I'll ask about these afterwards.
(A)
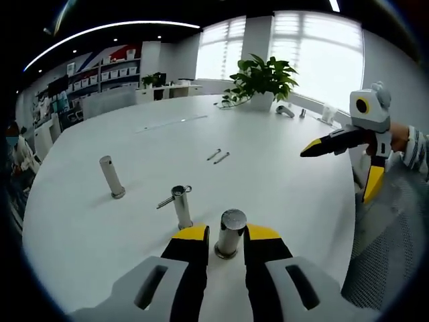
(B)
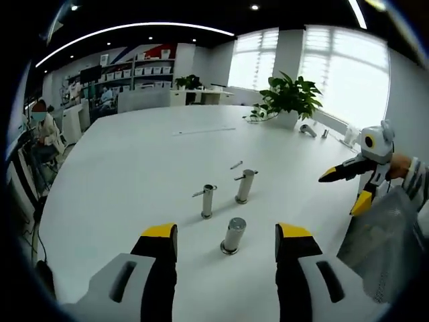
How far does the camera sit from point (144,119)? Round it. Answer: ~64 cm
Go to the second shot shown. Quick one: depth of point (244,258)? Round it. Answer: ~17 cm
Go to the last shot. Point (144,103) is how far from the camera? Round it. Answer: ~88 cm
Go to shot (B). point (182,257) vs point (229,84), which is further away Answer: Point (229,84)
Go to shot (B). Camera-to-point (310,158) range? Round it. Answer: ~48 cm
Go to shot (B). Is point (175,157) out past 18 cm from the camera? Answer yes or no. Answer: Yes
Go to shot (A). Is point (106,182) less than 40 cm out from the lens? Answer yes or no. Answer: Yes
